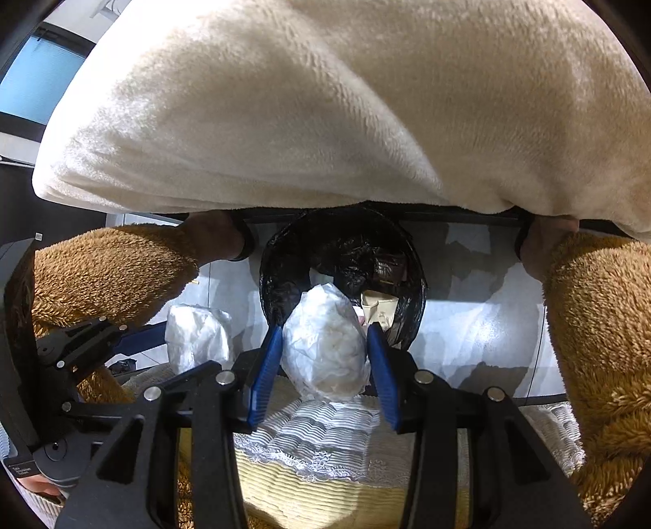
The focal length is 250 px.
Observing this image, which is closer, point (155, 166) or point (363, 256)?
point (155, 166)

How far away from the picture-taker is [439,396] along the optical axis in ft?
0.213

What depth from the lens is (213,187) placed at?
0.457 ft

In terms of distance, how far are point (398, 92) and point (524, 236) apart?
1.231 feet

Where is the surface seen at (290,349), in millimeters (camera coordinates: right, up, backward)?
(-15, -37, -113)

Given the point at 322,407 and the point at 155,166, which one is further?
the point at 322,407

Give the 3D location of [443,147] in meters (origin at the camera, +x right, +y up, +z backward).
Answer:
(0.048, 0.048, -0.082)

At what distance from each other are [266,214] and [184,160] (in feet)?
1.198

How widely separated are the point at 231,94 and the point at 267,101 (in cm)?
1.3

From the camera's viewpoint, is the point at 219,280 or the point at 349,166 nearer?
the point at 349,166

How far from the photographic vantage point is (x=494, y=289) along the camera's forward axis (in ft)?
1.252

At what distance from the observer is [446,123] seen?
68 millimetres

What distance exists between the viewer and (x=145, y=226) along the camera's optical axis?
28.6 centimetres

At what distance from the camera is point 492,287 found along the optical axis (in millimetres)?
383

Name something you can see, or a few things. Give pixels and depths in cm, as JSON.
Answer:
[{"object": "bin", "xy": [281, 260], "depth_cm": 39.8}]

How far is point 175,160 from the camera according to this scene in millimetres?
104

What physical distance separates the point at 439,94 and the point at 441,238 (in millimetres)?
403

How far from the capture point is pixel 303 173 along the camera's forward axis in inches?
4.70
